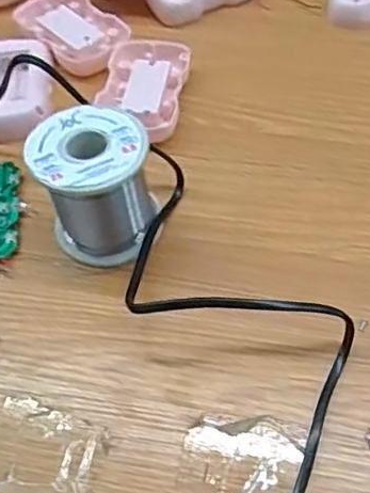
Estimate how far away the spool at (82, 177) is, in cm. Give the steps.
Edges: (88, 104), (89, 266)
Actual span ≈ 9.0 cm
Span in pixels = sqrt((89 - 88)^2 + (266 - 104)^2) = 162 px
Focal length ≈ 630 px
Depth = focal length * actual span / span in pixels = 630 * 9.0 / 162 = 35.0 cm
